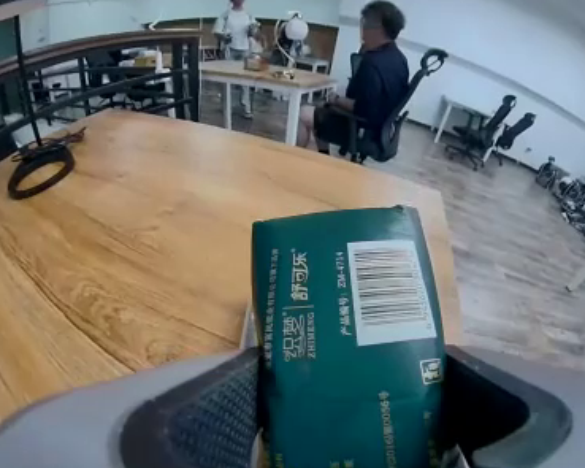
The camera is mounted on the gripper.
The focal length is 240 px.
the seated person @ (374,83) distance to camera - 115 centimetres
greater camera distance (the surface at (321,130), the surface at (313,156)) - The surface at (321,130)
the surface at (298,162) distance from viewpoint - 44 centimetres
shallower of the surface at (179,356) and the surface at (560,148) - The surface at (179,356)
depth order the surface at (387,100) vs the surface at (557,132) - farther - The surface at (557,132)
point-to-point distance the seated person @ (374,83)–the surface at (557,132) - 458 centimetres
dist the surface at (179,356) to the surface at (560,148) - 581 centimetres
